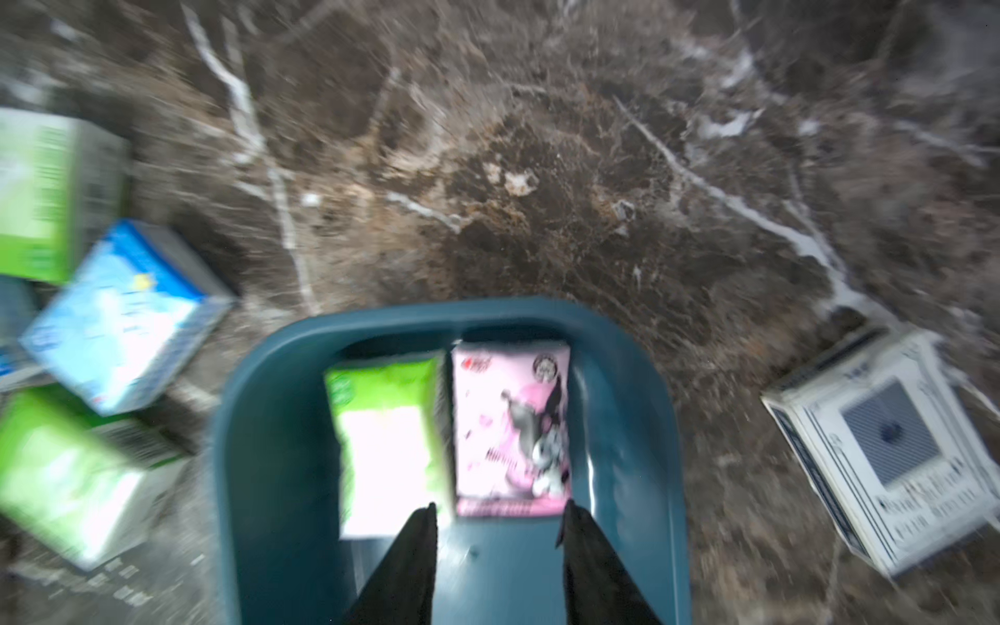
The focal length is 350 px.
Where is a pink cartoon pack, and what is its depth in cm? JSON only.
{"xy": [511, 427], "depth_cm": 15.1}
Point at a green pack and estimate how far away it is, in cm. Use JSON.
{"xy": [387, 439], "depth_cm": 15.1}
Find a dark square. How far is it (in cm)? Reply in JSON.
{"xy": [888, 448], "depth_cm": 15.9}
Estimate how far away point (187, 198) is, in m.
0.188
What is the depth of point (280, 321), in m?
0.189
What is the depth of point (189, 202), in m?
0.188
